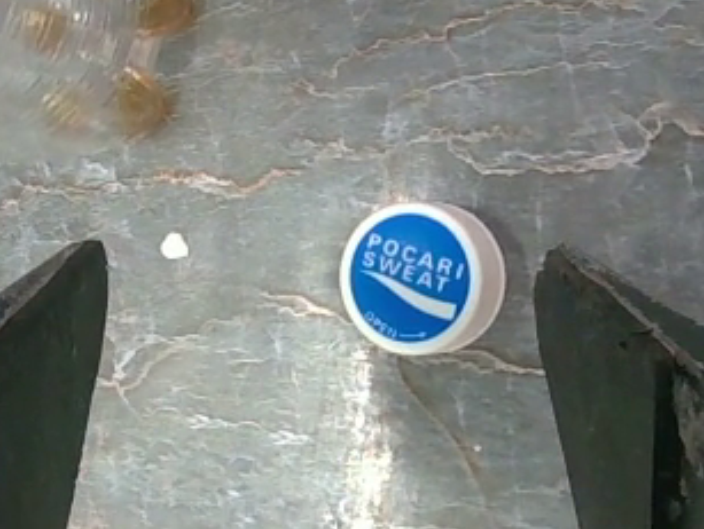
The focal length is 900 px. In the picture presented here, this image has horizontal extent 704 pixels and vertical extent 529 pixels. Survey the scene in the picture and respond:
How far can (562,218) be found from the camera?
0.18m

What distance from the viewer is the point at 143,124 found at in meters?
0.21

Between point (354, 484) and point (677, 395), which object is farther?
point (354, 484)

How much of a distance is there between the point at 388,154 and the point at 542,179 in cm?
3.3

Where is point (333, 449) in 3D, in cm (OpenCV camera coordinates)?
(-0.4, 3.9, 19.6)

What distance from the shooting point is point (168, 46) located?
8.37 inches

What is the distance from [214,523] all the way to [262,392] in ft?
0.10

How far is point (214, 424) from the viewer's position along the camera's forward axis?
207 mm

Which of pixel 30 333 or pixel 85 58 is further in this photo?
pixel 85 58

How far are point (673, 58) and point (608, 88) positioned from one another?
0.042ft

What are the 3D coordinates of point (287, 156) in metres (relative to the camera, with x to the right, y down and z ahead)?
(-0.014, -0.024, 0.200)

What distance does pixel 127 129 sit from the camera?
0.21 meters

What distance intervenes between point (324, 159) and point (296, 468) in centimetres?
6.7

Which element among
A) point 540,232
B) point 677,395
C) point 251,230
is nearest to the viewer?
point 677,395

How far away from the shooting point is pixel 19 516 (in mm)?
110

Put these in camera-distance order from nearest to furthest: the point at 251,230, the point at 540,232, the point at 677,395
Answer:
the point at 677,395 < the point at 540,232 < the point at 251,230

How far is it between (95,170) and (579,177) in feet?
0.39

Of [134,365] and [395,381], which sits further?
[134,365]

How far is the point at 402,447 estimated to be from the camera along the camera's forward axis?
0.622 feet

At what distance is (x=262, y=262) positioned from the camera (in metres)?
0.20

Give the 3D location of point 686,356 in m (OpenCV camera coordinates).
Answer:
(0.036, 0.010, 0.099)

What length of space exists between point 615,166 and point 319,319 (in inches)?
2.75

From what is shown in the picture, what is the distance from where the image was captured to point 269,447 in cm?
20.2
